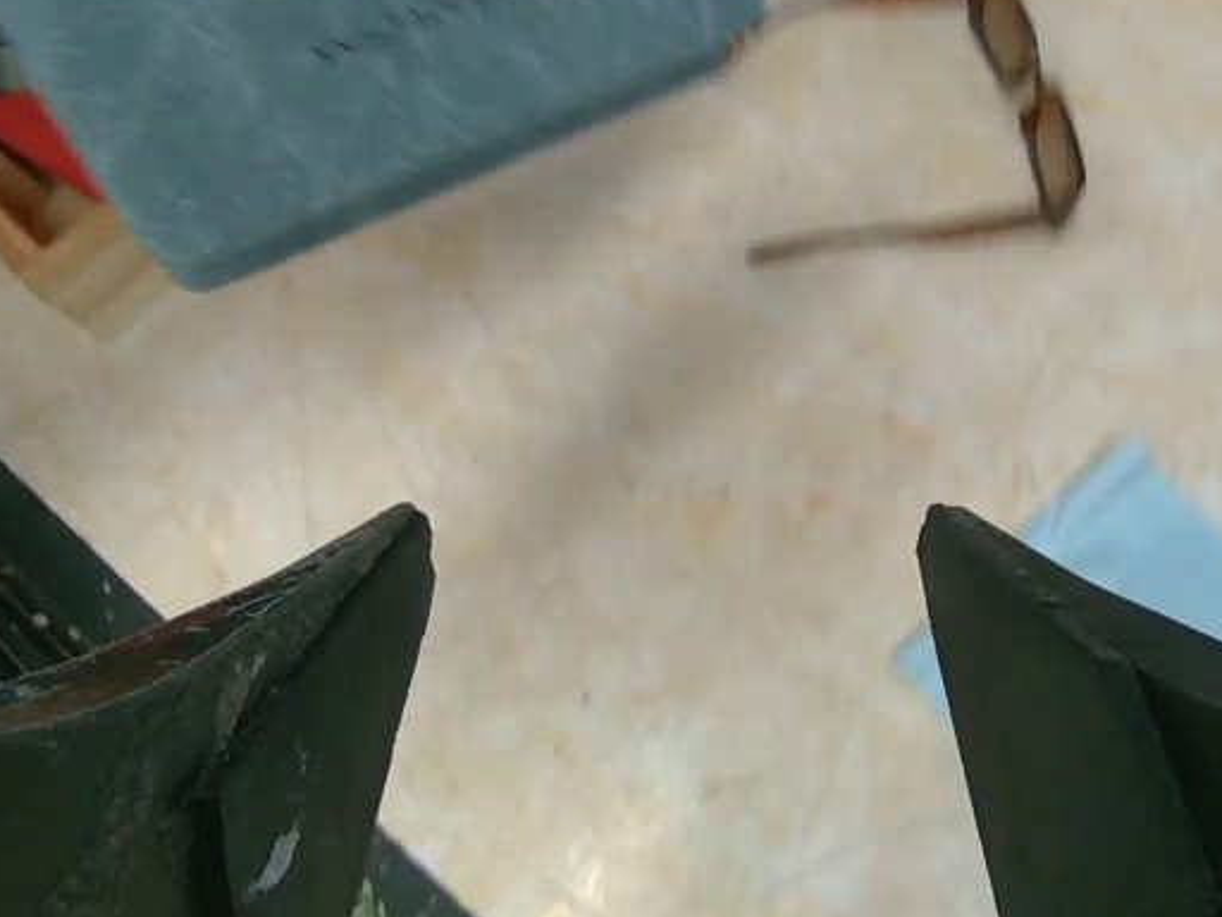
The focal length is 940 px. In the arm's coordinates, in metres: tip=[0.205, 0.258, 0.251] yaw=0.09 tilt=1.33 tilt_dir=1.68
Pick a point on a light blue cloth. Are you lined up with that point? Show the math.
Light blue cloth: pixel (1122, 528)
Going straight down, the gripper lands at: (743, 715)
Gap right in the picture ≈ 0.158 m
Gap up in the picture ≈ 0.071 m
Picture right, in the arm's axes = (cos(yaw), sin(yaw)) = (cos(0.09), sin(0.09)) = (0.996, 0.090)
Picture up, in the arm's axes = (-sin(yaw), cos(yaw)) = (-0.090, 0.996)
Move = gap right × picture right + gap up × picture up = 0.158 × (0.996, 0.090) + 0.071 × (-0.090, 0.996) = (0.151, 0.085) m
Goal = tip + move = (0.205, 0.258) + (0.151, 0.085) = (0.356, 0.343) m
Distance to move = √(0.151² + 0.085²) = 0.173 m
Lined up (within 0.02 m)? 0.173 ≥ 0.02, so no
